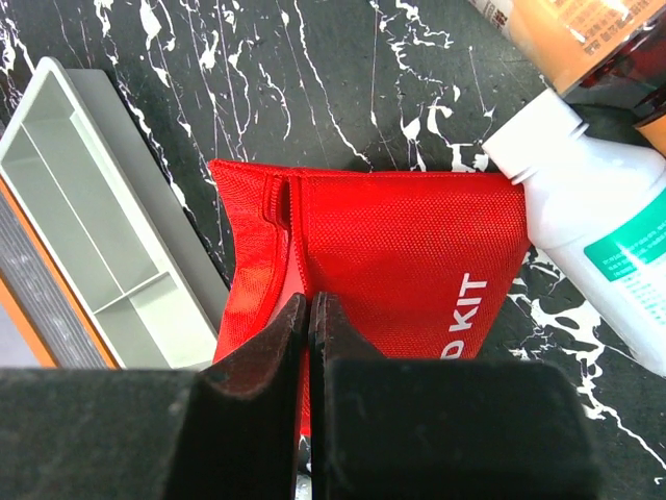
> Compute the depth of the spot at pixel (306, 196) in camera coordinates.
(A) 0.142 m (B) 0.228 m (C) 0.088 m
A
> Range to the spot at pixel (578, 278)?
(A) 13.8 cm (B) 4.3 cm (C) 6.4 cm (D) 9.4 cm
A
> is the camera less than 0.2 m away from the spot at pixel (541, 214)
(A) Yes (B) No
A
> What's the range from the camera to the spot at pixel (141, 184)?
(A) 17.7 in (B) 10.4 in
B
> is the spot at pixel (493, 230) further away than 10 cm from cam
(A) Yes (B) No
A
